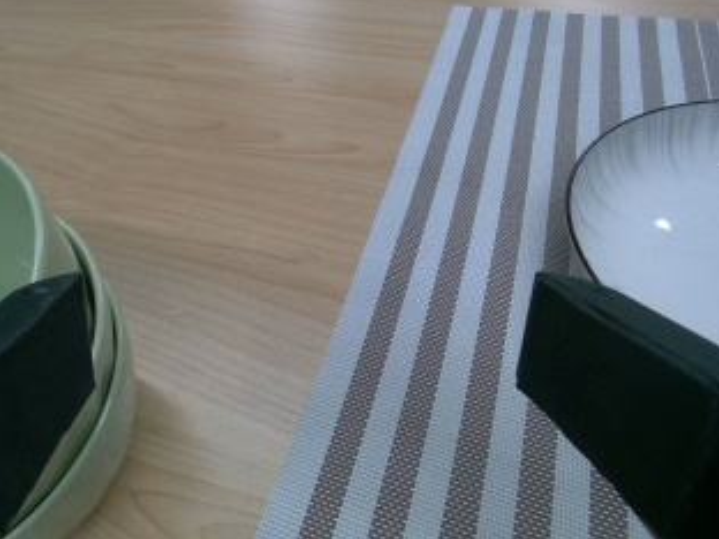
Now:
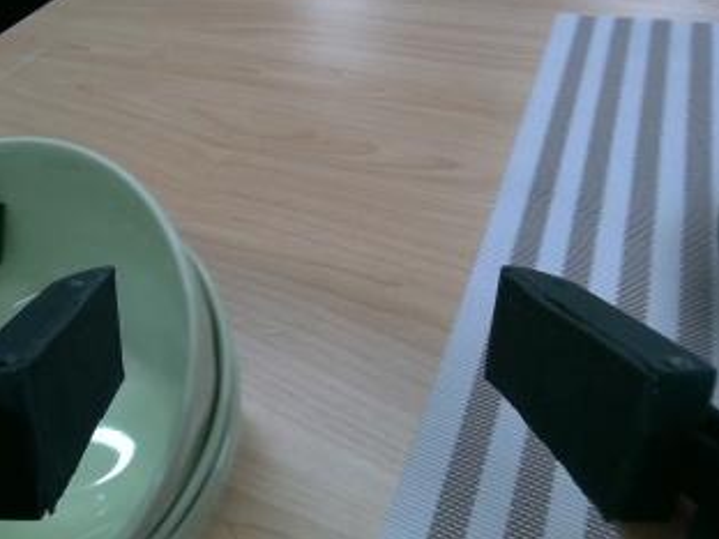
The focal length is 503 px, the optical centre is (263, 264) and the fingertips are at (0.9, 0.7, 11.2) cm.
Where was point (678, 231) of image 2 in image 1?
[546, 199]
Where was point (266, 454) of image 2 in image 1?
[169, 426]
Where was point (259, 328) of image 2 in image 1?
[167, 309]
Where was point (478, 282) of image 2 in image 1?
[370, 254]
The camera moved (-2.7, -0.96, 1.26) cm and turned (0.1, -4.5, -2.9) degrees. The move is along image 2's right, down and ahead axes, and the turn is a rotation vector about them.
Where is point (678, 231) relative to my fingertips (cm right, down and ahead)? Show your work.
In image 1: (546, 199)
Lens distortion: small
Without the rotation = (546, 199) rotated by (-0.1, 4.5, 2.9) degrees = (604, 213)
Parallax in x = 604 - 678 = -74 px
Pixels from centre = 604 - 263 = 341 px
Depth = (focal length * move right - pixels from centre * move ahead) / parallax = (503 * (-2.7) - 341 * 1.26) / (-74) = (-1358.1 - 429.66) / (-74) = -1787.76 / (-74) = 24.2 cm
Right of the camera ~ 20.2 cm
Down from the camera ~ -1.6 cm
Offset = (right, down, depth) - fingertips = (20.2, -1.6, 24.2) - (0.9, 0.7, 11.2) = (19.3, -2.3, 13.0) cm
Is that point where the fingertips would close? no
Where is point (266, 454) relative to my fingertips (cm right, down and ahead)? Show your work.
In image 1: (169, 426)
Lens distortion: small
Without the rotation = (169, 426) rotated by (-0.1, 4.5, 2.9) degrees = (201, 421)
Parallax in x = 201 - 266 = -65 px
Pixels from centre = 201 - 263 = -62 px
Depth = (focal length * move right - pixels from centre * move ahead) / parallax = (503 * (-2.7) - (-62) * 1.26) / (-65) = (-1358.1 - (-78.12)) / (-65) = -1279.98 / (-65) = 19.7 cm
Right of the camera = (x - centre x) * depth / focal length = (266 - 263) * 19.7 / 503 = 0.1 cm
Down from the camera = (y - centre y) * depth / focal length = (454 - 264) * 19.7 / 503 = 7.4 cm
Offset = (right, down, depth) - fingertips = (0.1, 7.4, 19.7) - (0.9, 0.7, 11.2) = (-0.8, 6.7, 8.5) cm
Is that point where the fingertips would close? no
